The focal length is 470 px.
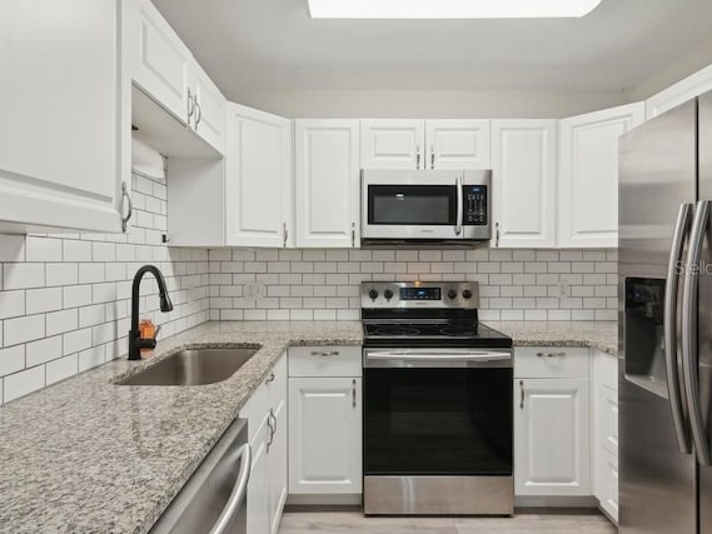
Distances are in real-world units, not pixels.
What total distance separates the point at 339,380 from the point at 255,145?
1.31 m

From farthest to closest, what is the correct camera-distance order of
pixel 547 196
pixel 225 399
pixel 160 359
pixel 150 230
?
pixel 547 196 > pixel 150 230 > pixel 160 359 > pixel 225 399

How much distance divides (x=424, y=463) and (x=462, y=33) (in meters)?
2.05

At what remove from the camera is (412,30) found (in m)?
2.17

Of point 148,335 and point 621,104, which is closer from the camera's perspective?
point 148,335

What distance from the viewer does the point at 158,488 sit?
2.50 ft

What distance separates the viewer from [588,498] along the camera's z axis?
91.7 inches

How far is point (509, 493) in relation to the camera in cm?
229

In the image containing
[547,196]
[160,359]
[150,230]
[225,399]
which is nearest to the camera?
[225,399]

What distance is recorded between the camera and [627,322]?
5.13 ft

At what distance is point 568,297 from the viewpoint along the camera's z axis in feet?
9.63

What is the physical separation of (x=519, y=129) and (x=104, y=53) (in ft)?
7.04

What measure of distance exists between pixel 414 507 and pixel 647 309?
1.46m

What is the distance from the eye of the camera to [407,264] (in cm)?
293

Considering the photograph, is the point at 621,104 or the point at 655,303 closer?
the point at 655,303

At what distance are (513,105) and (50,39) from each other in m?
2.62

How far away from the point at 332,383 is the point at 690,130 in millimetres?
1737

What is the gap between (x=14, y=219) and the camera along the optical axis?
2.60 feet

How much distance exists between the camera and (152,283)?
84.0 inches

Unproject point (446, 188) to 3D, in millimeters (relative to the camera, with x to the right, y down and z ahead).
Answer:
(485, -425, 2535)

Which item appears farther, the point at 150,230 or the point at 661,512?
the point at 150,230

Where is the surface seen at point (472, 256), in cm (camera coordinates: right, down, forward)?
(72, -6, 292)

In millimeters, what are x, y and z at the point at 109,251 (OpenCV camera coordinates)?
(-922, -56, 1765)
